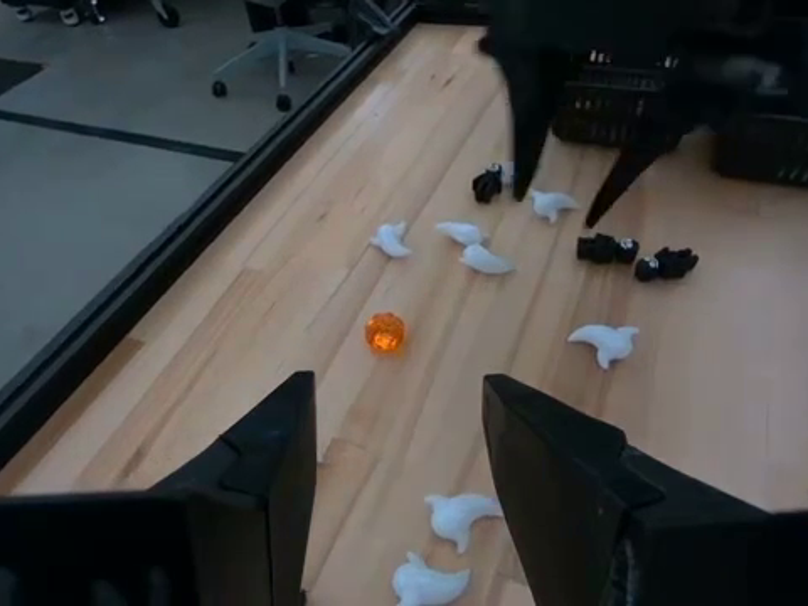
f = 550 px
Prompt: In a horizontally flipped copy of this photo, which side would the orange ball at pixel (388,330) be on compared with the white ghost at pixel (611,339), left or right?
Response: right

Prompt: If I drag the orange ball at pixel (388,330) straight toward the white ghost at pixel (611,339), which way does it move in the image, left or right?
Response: right

